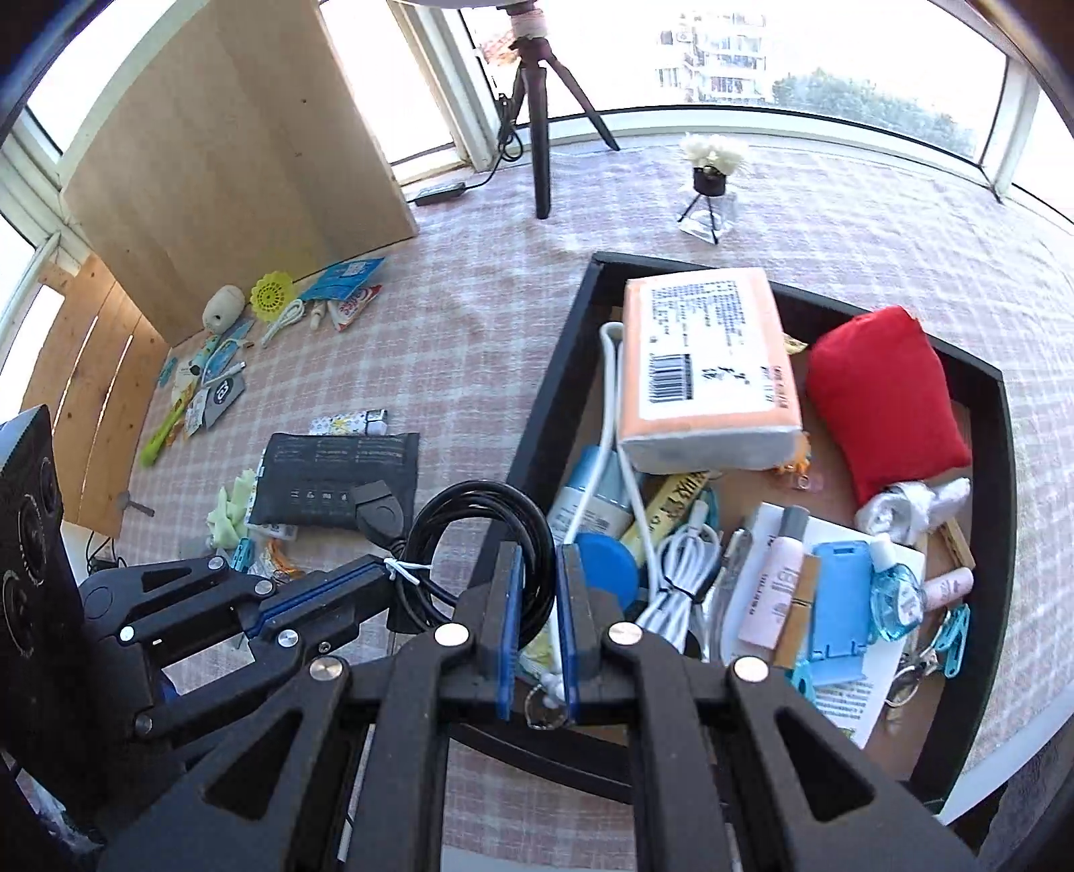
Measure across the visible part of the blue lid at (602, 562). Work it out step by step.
Real size ~ 3.9 cm
Endpoints: (576, 543), (638, 587)
Apparent size = sqrt((638 - 576)**2 + (587 - 543)**2) = 76 px
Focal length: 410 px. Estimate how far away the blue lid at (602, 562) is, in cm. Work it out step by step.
Depth = focal length * real size / apparent size = 410 * 3.9 / 76 = 21.0 cm
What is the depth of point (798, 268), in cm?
28.7
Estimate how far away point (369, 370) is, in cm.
34.8
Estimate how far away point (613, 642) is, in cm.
7.7
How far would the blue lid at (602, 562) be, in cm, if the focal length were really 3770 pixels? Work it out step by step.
Depth = focal length * real size / apparent size = 3770 * 3.9 / 76 = 193.5 cm
